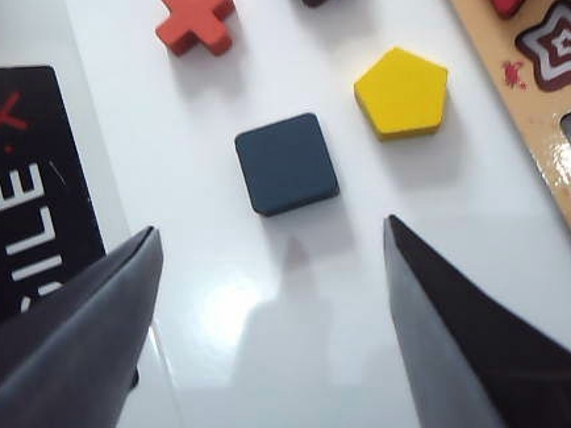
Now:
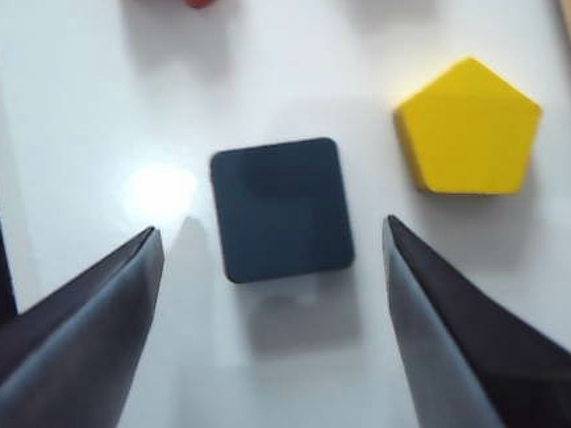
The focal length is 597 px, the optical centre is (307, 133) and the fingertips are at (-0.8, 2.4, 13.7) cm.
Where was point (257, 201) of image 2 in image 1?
[268, 159]
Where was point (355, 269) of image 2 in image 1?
[342, 196]
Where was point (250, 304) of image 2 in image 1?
[275, 234]
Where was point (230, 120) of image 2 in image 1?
[246, 116]
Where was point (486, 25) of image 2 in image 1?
[406, 29]
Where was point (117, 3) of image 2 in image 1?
[169, 63]
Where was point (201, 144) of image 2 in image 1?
[229, 134]
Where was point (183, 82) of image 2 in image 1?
[214, 101]
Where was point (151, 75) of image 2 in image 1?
[194, 102]
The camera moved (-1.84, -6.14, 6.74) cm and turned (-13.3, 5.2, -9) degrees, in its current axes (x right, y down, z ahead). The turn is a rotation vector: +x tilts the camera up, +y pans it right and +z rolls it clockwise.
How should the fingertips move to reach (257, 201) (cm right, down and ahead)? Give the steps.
In image 1: (268, 159)
Lens distortion: small
Without the rotation = (268, 159) rotated by (13.3, -5.2, 9) degrees = (219, 8)
Disparity in y = 8 − 201 = -193 px
Pixels from centre = 8 − 133 = -125 px
Depth = (focal length × move down − pixels from centre × move ahead) ÷ disparity = (597 × (-6.14) − (-125) × 6.74) ÷ (-193) = (-3665.58 − (-842.5)) ÷ (-193) = -2823.08 ÷ (-193) = 14.6 cm
Right of the camera = (x − centre x) × depth ÷ focal length = (257 − 307) × 14.6 ÷ 597 = -1.2 cm
Down from the camera = (y − centre y) × depth ÷ focal length = (201 − 133) × 14.6 ÷ 597 = 1.7 cm
Offset = (right, down, depth) − fingertips = (-1.2, 1.7, 14.6) − (-0.8, 2.4, 13.7) = (-0.4, -0.7, 0.9) cm
Between the fingers? maybe
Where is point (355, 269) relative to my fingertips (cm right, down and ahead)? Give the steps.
In image 1: (342, 196)
Lens distortion: small
Without the rotation = (342, 196) rotated by (13.3, -5.2, 9) degrees = (288, 58)
Disparity in y = 58 − 269 = -211 px
Pixels from centre = 58 − 133 = -75 px
Depth = (focal length × move down − pixels from centre × move ahead) ÷ disparity = (597 × (-6.14) − (-75) × 6.74) ÷ (-211) = (-3665.58 − (-505.5)) ÷ (-211) = -3160.08 ÷ (-211) = 15.0 cm
Right of the camera = (x − centre x) × depth ÷ focal length = (355 − 307) × 15.0 ÷ 597 = 1.2 cm
Down from the camera = (y − centre y) × depth ÷ focal length = (269 − 133) × 15.0 ÷ 597 = 3.4 cm
Offset = (right, down, depth) − fingertips = (1.2, 3.4, 15.0) − (-0.8, 2.4, 13.7) = (2.0, 1.0, 1.3) cm
Between the fingers? maybe
